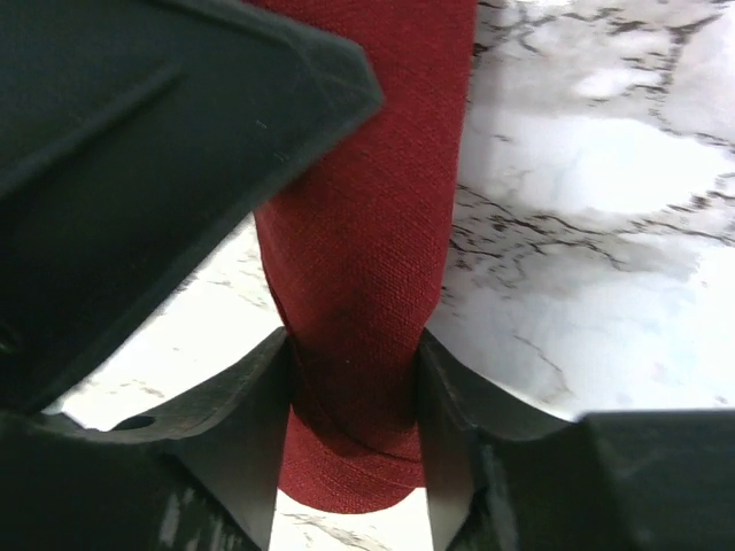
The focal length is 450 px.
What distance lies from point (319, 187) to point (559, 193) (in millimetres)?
60

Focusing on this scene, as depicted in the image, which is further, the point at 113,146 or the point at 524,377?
the point at 524,377

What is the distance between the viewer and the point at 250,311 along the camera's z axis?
0.629 ft

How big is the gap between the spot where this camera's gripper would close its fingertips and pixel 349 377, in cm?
2.7

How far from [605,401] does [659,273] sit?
0.140ft

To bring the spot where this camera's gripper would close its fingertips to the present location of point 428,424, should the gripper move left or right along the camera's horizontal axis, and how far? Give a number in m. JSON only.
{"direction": "right", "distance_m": 0.020}

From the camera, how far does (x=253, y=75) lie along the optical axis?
71 millimetres

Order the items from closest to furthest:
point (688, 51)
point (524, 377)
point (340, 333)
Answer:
point (688, 51)
point (340, 333)
point (524, 377)

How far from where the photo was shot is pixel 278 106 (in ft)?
0.244

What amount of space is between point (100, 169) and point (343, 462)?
106 mm

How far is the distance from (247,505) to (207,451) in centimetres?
2.8

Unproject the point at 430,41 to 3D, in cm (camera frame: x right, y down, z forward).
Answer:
(1.3, -5.0, 9.6)

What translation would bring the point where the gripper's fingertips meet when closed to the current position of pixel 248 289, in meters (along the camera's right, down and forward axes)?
(-0.044, -0.015, 0.037)

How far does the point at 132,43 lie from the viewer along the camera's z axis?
2.43 inches

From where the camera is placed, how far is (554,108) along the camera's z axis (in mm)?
105

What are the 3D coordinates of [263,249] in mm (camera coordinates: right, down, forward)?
(-29, -8, 121)

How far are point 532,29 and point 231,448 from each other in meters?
0.108

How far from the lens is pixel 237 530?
83 millimetres

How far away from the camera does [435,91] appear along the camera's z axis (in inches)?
3.93

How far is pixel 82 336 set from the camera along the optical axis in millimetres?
62

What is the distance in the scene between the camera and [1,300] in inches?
2.36

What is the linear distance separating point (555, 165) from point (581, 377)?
62 mm

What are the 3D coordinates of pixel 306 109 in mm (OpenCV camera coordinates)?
(-11, -29, 77)

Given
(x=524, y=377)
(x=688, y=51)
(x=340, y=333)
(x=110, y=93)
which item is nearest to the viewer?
(x=110, y=93)

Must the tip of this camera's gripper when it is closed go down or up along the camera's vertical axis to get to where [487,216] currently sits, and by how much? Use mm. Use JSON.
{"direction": "up", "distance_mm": 37}

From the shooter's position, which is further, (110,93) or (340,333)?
(340,333)

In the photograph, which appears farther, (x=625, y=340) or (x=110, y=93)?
(x=625, y=340)
